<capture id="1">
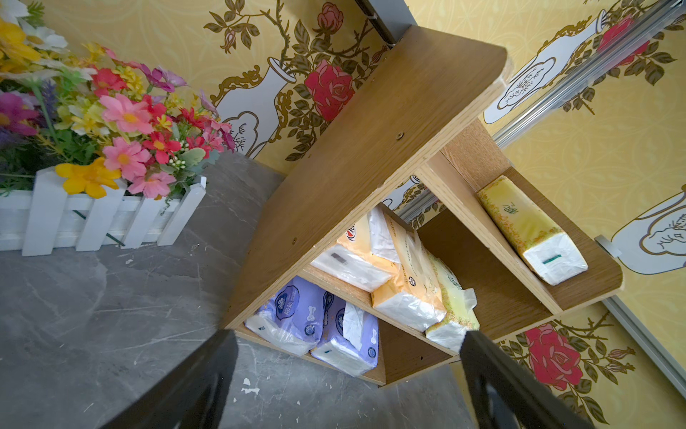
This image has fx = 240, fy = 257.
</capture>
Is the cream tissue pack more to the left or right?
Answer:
Right.
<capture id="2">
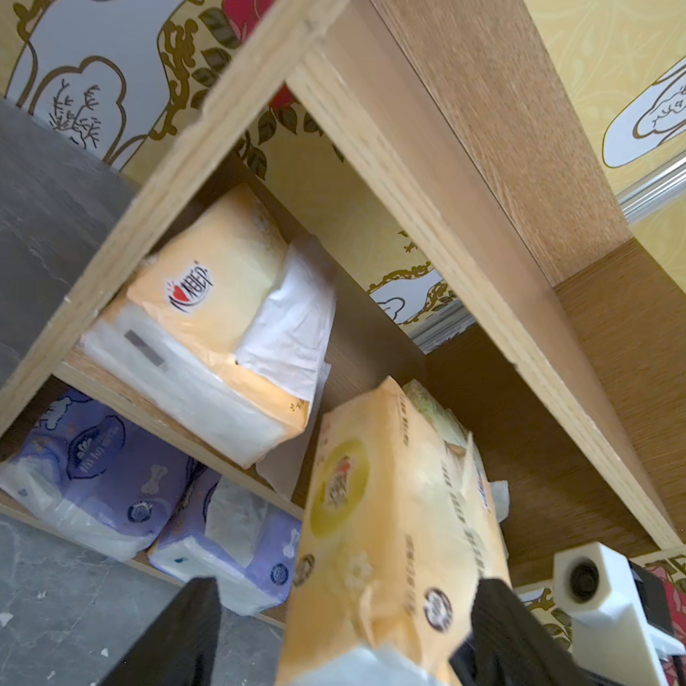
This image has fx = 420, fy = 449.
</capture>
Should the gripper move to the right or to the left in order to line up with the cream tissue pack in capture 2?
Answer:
Left.
